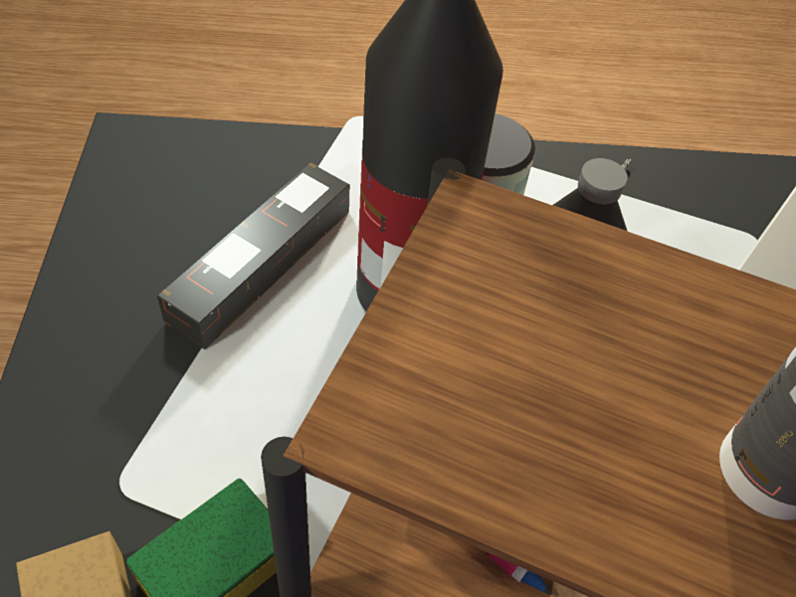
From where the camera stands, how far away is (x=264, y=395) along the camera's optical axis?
649 millimetres

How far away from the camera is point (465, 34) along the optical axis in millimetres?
497

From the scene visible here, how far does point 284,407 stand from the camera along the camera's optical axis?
644 millimetres

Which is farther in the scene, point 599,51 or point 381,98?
point 599,51

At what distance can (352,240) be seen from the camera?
0.75 metres

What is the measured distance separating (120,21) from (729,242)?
192.9 cm

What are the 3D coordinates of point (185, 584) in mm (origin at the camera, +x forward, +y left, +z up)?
(523, 132, -177)

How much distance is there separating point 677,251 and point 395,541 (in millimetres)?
270

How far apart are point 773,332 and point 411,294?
19.4 cm

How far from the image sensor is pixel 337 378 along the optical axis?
414mm

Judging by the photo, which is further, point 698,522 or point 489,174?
point 489,174

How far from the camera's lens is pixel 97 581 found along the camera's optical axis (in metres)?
0.52

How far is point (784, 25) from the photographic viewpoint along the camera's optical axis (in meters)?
2.44

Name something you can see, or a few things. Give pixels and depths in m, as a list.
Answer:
- box [254,256]: 0.685 m

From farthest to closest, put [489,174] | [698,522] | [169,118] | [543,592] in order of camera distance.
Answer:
[169,118] → [489,174] → [543,592] → [698,522]

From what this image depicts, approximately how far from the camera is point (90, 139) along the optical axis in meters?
0.81

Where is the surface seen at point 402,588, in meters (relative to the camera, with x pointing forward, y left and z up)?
(0.559, -0.003, -0.192)

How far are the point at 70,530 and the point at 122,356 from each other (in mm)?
143
